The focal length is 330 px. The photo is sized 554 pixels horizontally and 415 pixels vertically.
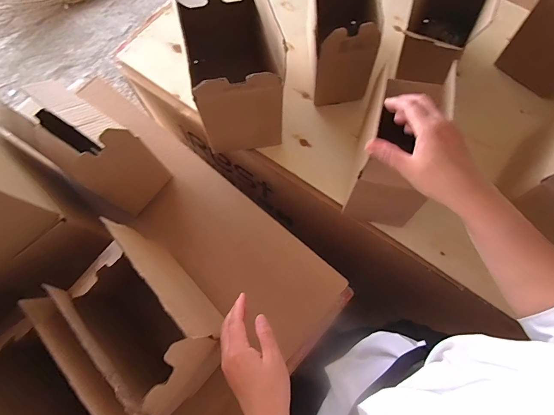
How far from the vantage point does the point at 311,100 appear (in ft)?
2.209

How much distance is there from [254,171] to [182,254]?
23.0cm

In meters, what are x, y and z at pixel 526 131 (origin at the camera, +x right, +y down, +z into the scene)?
(0.519, -0.158, 0.678)

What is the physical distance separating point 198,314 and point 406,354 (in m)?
0.272

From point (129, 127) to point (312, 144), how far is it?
0.362 m

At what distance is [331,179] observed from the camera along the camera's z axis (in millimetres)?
604

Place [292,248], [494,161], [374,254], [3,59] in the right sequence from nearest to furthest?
[292,248] → [374,254] → [494,161] → [3,59]

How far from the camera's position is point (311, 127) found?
2.142 feet

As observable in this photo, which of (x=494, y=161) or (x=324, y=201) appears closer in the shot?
(x=324, y=201)

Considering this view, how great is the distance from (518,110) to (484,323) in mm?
438

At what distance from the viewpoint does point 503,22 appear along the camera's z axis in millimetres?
748

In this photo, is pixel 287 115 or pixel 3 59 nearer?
pixel 287 115

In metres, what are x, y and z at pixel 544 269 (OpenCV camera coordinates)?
(0.265, 0.061, 0.322)

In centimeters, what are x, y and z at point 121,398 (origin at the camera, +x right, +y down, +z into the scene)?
(-15.7, 19.5, 34.3)

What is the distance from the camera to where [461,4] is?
2.157ft

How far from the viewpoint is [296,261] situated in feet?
1.805

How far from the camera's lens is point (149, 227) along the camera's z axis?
0.586m

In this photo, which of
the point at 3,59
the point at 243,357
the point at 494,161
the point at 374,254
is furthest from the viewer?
the point at 3,59

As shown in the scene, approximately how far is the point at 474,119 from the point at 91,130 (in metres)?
0.742

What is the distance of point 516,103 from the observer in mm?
673

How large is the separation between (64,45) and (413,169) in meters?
2.175

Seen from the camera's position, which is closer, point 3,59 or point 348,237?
point 348,237

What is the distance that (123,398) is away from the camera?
34.4cm
